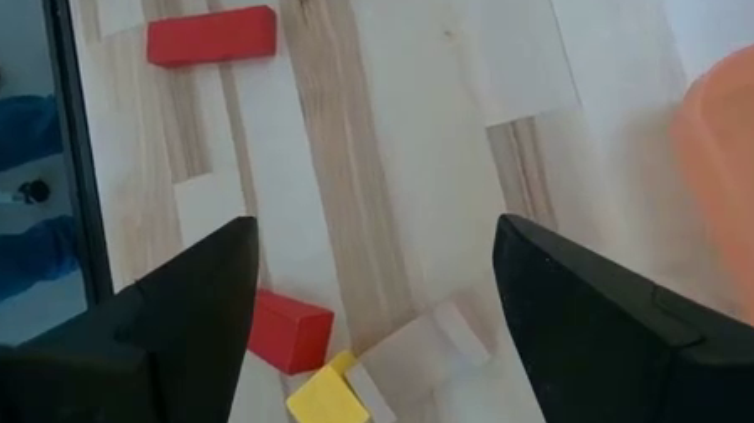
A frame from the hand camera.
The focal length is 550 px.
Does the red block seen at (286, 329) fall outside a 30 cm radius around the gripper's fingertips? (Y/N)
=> N.
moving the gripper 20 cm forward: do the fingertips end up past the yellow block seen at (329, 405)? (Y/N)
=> Y.
